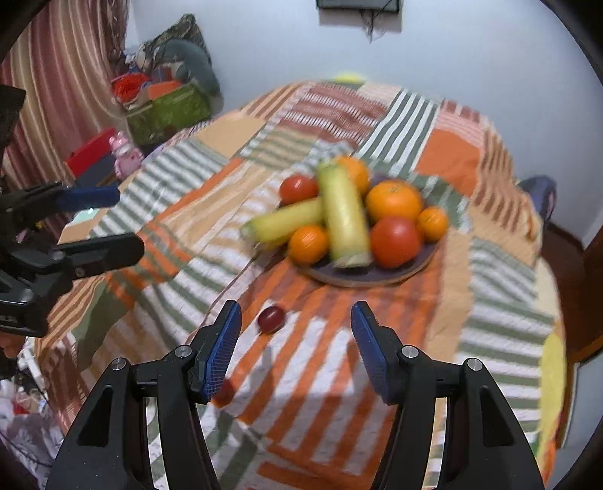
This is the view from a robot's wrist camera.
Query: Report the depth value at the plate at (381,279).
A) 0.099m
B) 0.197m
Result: B
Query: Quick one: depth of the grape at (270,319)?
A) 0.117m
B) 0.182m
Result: B
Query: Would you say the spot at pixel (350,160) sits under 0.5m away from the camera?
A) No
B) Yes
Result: B
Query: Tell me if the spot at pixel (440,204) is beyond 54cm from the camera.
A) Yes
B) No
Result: B
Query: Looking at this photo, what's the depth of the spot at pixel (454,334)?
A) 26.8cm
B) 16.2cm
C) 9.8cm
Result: B
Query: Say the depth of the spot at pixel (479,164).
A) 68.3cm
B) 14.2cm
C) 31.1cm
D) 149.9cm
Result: C
